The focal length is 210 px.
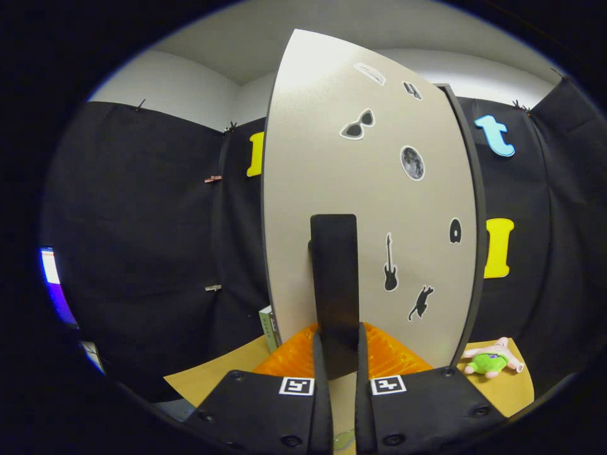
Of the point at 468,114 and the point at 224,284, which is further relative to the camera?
the point at 224,284

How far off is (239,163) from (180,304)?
37.76 inches

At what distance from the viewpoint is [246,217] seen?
43.90 inches

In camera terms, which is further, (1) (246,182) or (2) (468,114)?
(1) (246,182)

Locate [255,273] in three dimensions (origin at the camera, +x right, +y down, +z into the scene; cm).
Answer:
(-27.7, 28.6, 111.3)

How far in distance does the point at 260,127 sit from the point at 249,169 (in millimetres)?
298

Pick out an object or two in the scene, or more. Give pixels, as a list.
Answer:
- lit screen (54, 284)
- beige cabinet door (370, 209)
- tan tabletop (502, 389)

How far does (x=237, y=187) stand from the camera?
1143mm

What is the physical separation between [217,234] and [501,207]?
148.5cm

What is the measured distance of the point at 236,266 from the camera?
1168mm

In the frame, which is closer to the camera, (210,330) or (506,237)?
(506,237)

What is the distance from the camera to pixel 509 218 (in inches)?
22.72

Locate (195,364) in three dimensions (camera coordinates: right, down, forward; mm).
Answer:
(-717, 904, 849)

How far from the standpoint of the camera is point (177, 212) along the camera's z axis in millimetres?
968

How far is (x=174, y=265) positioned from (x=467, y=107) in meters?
1.76

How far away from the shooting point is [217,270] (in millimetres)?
1140

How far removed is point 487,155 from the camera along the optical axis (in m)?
0.61

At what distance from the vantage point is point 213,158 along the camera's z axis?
114.2 centimetres
